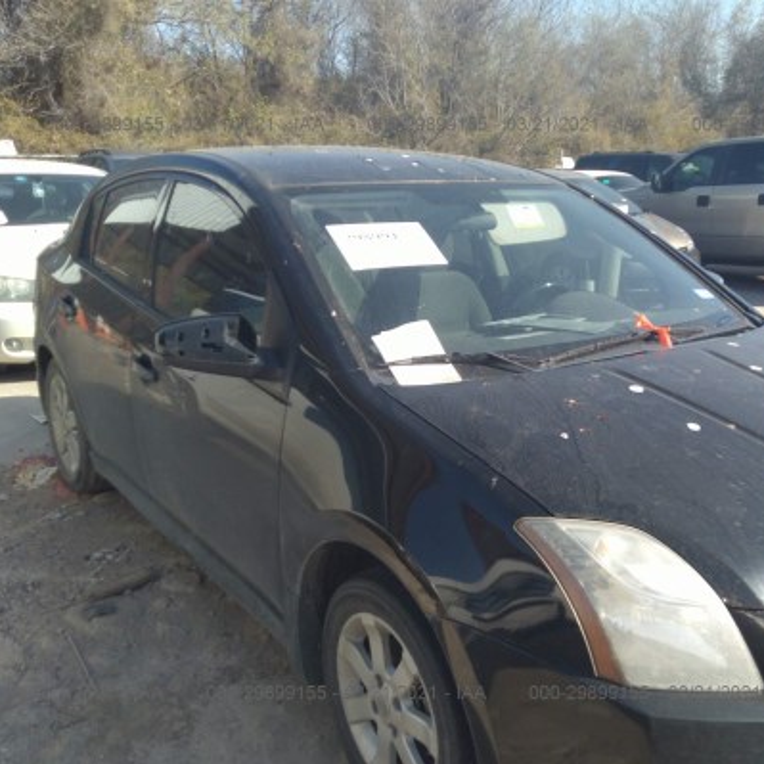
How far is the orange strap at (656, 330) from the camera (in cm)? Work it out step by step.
Edge pixels: (635, 317), (674, 343)
Physical span ≈ 15.2 cm
Span in pixels = √((674 − 635)² + (343 − 317)²) = 47 px
Focal length ≈ 920 px
Distance = focal length × physical span / span in pixels = 920 × 15.2 / 47 = 297.5 cm
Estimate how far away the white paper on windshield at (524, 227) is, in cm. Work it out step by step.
Edge pixels: (488, 231), (565, 224)
Physical span ≈ 27.6 cm
Span in pixels = √((565 − 488)² + (231 − 224)²) = 77 px
Distance = focal length × physical span / span in pixels = 920 × 27.6 / 77 = 329.8 cm
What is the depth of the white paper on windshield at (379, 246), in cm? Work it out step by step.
Edge pixels: (324, 227), (448, 264)
Physical span ≈ 39.8 cm
Span in pixels = √((448 − 324)² + (264 − 227)²) = 129 px
Distance = focal length × physical span / span in pixels = 920 × 39.8 / 129 = 283.8 cm
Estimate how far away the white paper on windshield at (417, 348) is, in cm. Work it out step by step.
Edge pixels: (371, 339), (461, 379)
Physical span ≈ 27.6 cm
Span in pixels = √((461 − 371)² + (379 − 339)²) = 98 px
Distance = focal length × physical span / span in pixels = 920 × 27.6 / 98 = 259.1 cm
